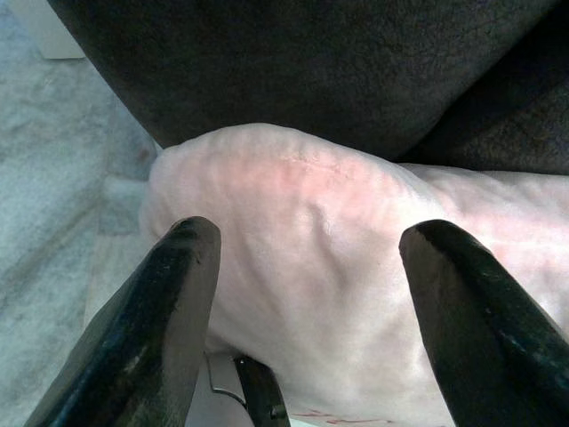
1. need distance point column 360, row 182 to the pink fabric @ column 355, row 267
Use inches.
1.4
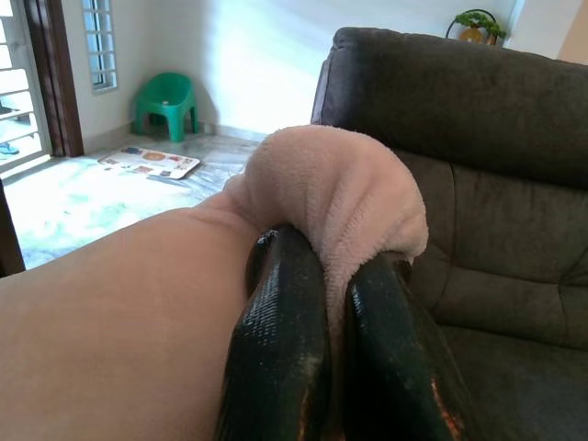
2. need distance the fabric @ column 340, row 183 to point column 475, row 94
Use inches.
28.3
